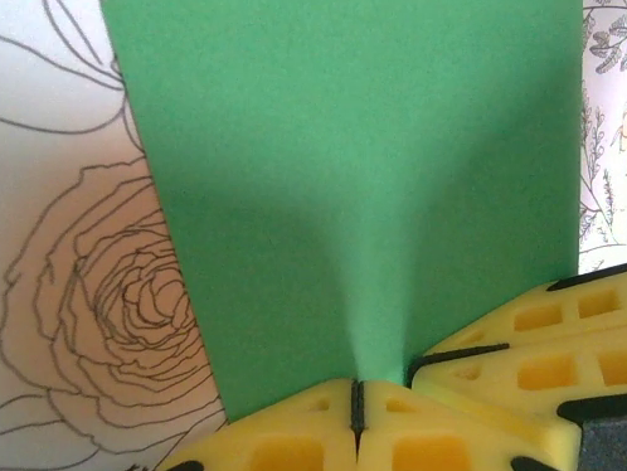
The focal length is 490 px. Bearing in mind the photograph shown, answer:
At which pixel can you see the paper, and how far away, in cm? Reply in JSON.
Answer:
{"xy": [355, 150], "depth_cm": 8.2}

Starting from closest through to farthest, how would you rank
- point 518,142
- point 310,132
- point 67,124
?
point 67,124 → point 310,132 → point 518,142

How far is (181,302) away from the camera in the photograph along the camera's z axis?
0.069 meters

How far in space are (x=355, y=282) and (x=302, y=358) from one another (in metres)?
0.016

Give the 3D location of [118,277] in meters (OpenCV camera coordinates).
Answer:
(-0.024, 0.005, 0.063)

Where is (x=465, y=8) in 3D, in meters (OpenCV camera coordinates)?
(0.028, -0.042, 0.088)

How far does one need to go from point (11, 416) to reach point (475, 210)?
0.086m

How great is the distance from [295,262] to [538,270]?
0.233ft

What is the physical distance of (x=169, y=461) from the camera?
6.6cm

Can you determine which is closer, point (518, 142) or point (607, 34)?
point (518, 142)

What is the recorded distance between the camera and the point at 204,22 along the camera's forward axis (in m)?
0.062

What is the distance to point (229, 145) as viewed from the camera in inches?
2.68

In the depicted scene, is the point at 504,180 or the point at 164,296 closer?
the point at 164,296

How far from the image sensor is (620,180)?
0.541ft

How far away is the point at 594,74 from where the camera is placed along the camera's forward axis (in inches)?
5.34

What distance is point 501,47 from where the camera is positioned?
9.5 centimetres

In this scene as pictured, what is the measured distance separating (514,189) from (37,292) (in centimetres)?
9.3

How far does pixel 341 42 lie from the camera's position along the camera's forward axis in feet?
0.249
